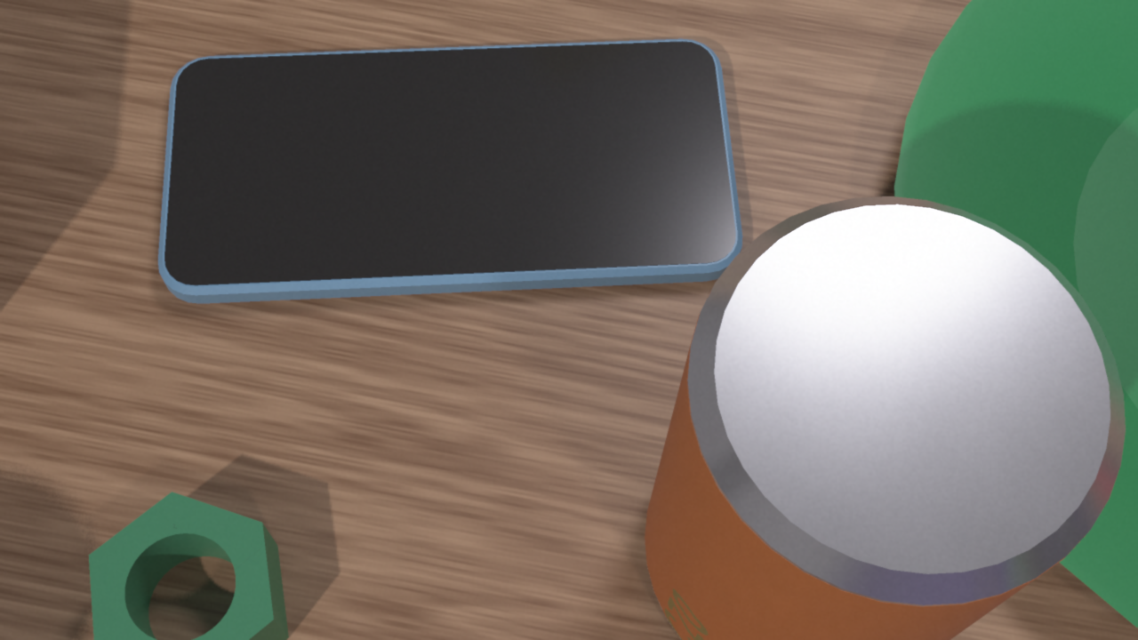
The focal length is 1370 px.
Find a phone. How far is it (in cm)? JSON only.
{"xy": [447, 171], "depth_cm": 36.0}
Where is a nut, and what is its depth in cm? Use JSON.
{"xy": [175, 543], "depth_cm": 31.2}
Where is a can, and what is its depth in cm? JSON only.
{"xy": [880, 430], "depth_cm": 22.4}
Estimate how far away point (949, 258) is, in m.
0.24
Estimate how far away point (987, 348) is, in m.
0.23
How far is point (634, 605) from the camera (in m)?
0.32
